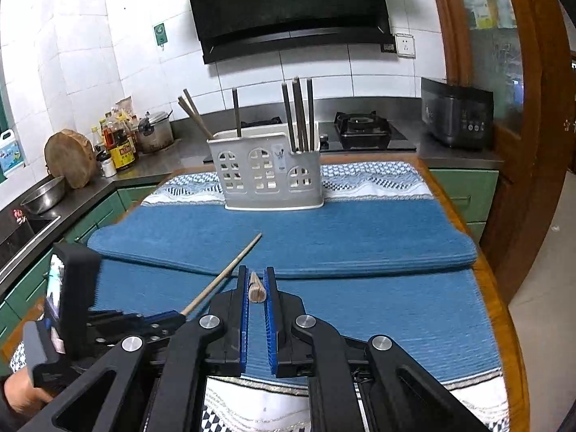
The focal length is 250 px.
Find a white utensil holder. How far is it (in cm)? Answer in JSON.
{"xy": [261, 175], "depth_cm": 43.0}
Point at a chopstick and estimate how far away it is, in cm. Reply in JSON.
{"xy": [285, 96], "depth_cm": 30.0}
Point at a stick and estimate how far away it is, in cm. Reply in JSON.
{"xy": [232, 265], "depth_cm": 34.6}
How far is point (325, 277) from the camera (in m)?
0.304
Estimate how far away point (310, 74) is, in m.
1.031
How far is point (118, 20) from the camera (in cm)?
101.7
